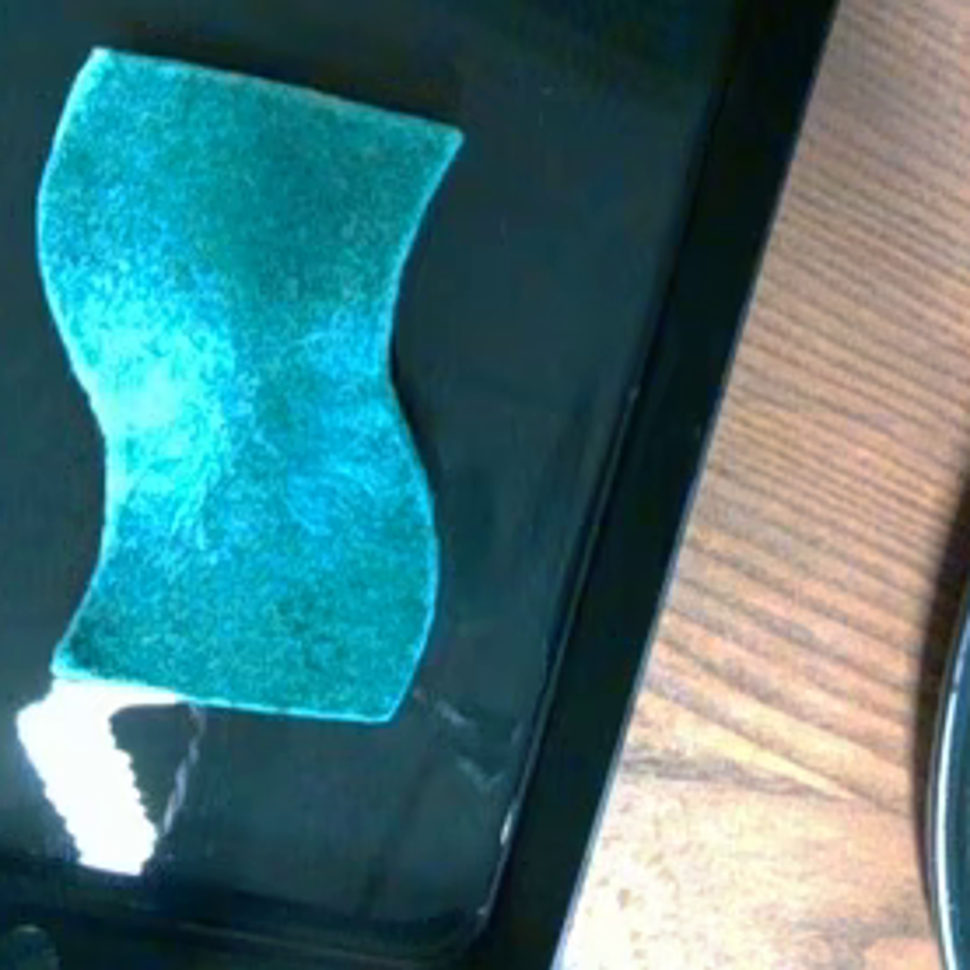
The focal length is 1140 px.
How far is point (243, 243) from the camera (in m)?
0.203
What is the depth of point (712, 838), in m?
0.274
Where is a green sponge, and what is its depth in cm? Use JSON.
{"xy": [236, 197], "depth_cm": 20.1}
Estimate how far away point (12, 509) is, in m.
0.228
